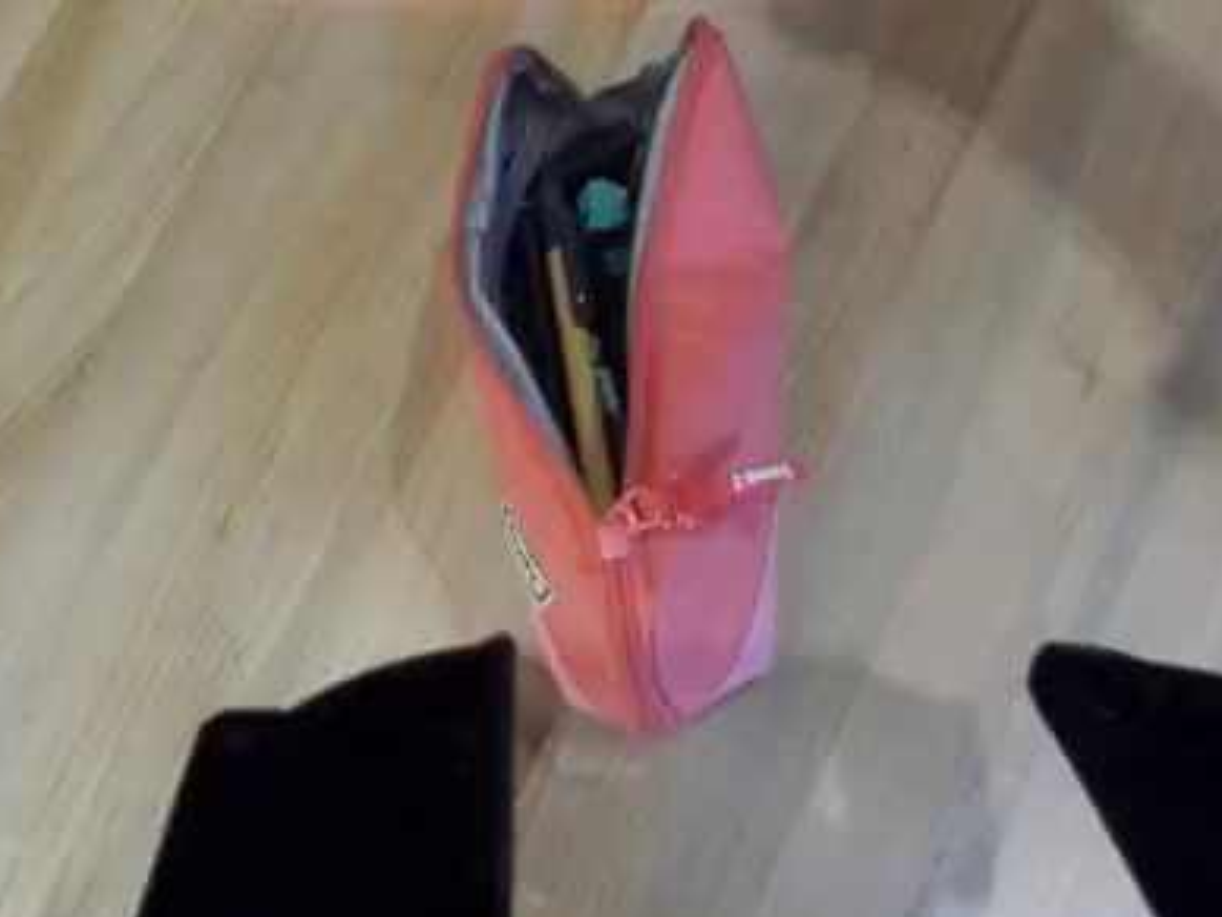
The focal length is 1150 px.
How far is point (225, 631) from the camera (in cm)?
43.0
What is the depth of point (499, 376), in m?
0.334
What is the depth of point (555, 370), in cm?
39.8
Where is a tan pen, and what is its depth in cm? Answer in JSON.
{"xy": [577, 360], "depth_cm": 39.5}
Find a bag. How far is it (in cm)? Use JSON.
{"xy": [640, 411], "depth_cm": 34.0}
